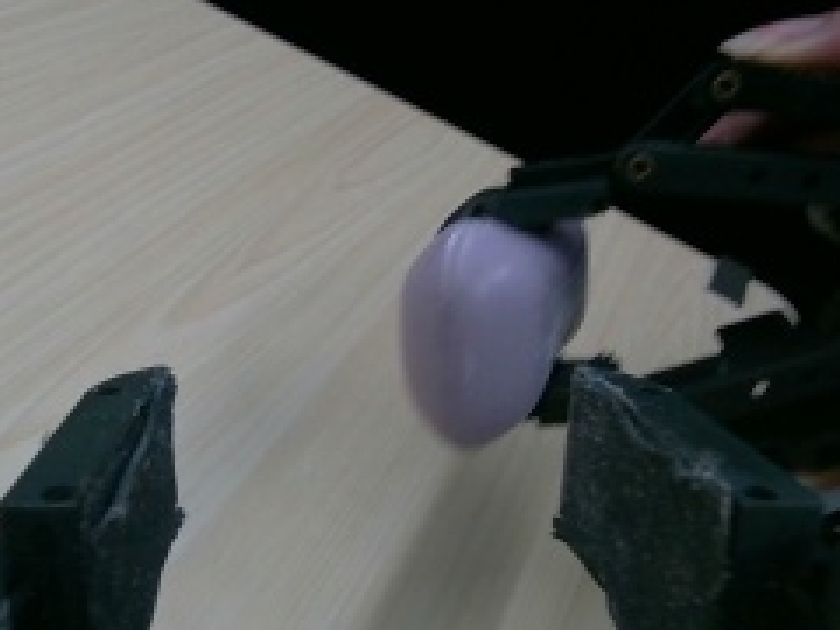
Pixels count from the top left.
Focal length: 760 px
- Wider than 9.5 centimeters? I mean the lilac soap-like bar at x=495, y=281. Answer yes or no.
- no
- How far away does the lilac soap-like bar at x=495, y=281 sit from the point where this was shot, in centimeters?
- 16.4 centimeters
